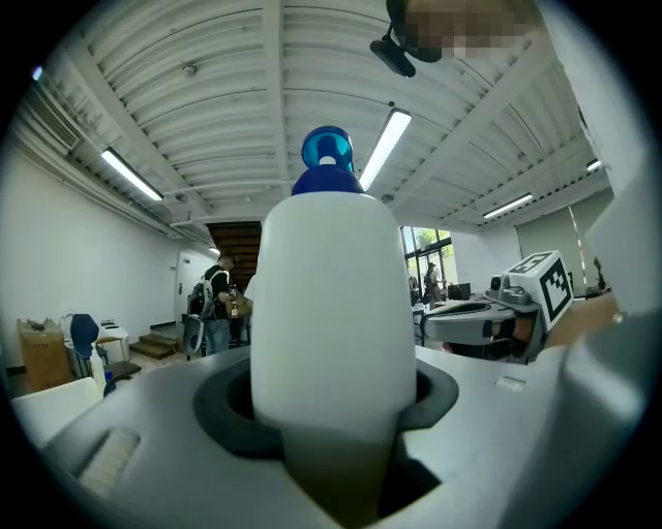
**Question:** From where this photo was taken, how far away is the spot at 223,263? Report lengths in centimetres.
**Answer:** 184.3 centimetres

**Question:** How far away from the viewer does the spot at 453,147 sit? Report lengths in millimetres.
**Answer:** 1314 millimetres

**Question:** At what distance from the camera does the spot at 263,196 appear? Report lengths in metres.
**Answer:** 2.621 metres

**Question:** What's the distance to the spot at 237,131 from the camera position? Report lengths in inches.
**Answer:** 49.7 inches

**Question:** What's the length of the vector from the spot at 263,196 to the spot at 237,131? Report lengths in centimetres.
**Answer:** 139.4 centimetres

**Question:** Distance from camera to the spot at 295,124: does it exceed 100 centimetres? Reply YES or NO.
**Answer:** YES

